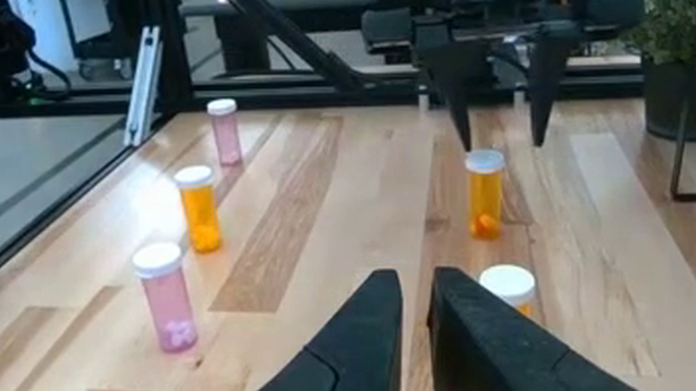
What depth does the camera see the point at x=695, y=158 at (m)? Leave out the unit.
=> 0.560
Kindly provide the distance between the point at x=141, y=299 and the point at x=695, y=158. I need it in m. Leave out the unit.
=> 0.477
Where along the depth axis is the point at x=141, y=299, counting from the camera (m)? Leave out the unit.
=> 0.438
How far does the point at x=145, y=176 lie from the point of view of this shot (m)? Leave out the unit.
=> 0.630
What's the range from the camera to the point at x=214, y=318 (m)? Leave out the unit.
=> 0.410
